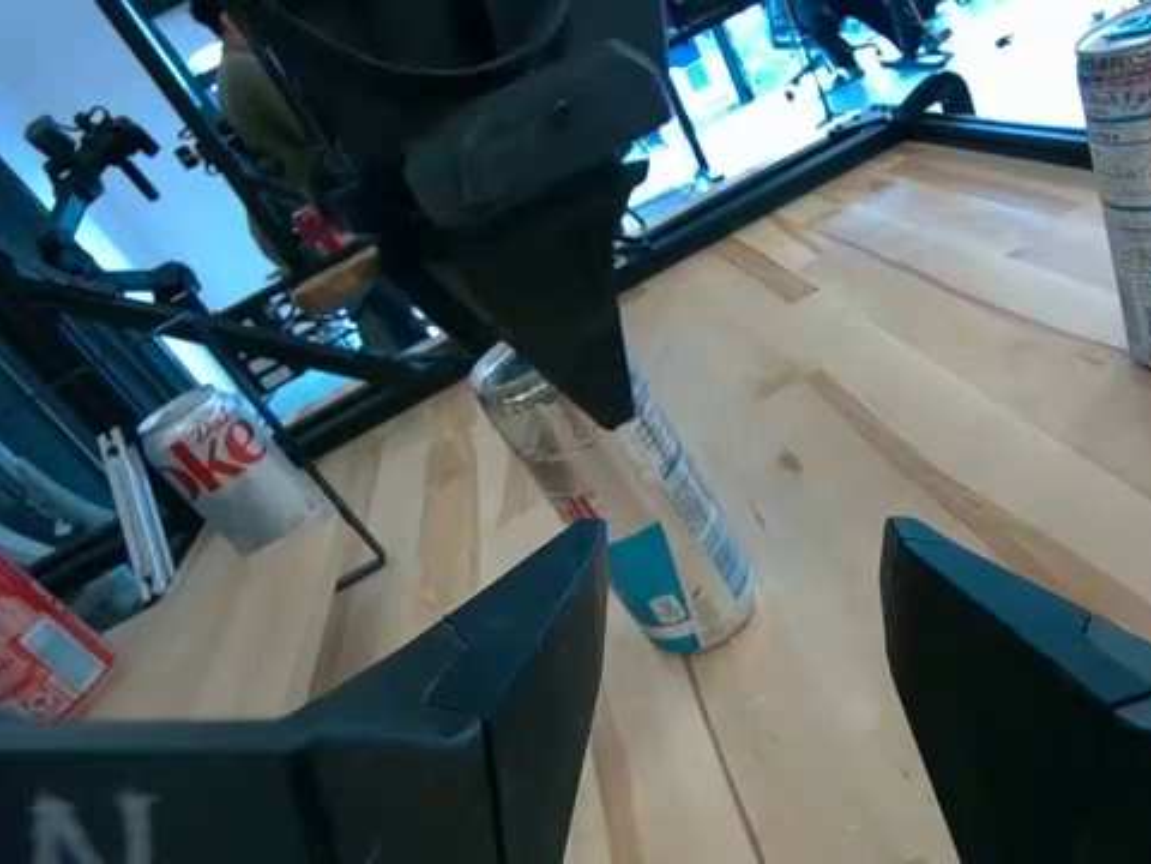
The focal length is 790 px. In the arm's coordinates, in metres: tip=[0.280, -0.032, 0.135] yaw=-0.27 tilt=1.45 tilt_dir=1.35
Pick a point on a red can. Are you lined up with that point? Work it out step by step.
Red can: at (13, 656)
Where the gripper would land if lowered vertically: below the picture
Gap right in the picture ≈ -0.381 m
Gap up in the picture ≈ 0.183 m
Picture right, in the arm's axes = (cos(yaw), sin(yaw)) = (cos(-0.27), sin(-0.27)) = (0.964, -0.267)
Picture up, in the arm's axes = (-sin(yaw), cos(yaw)) = (0.267, 0.964)
Move = gap right × picture right + gap up × picture up = -0.381 × (0.964, -0.267) + 0.183 × (0.267, 0.964) = (-0.318, 0.278) m
Target = tip + move = (0.280, -0.032) + (-0.318, 0.278) = (-0.038, 0.246) m
Distance to move = √((-0.318)² + 0.278²) = 0.422 m
Lined up (within 0.02 m)? 0.422 ≥ 0.02, so no
